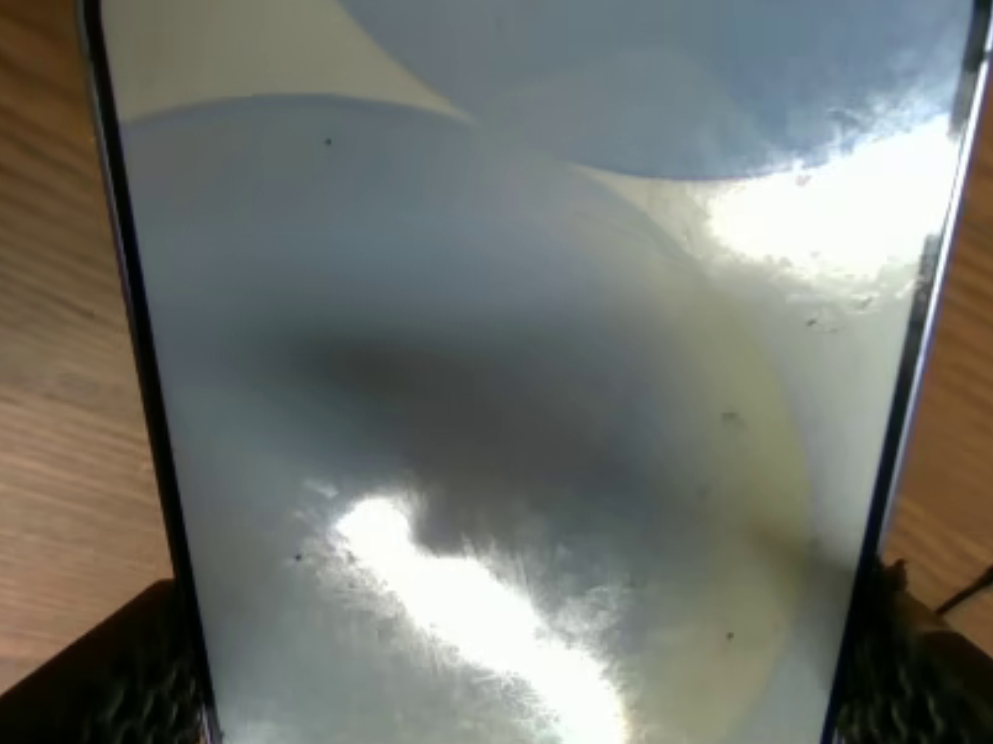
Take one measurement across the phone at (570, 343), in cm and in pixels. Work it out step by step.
Actual span ~ 7.7 cm
Endpoints: (134, 343), (925, 343)
Span in the image = 925 - 134 = 791 px
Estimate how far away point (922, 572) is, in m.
0.391
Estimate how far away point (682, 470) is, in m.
0.082
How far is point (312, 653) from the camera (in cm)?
9.1
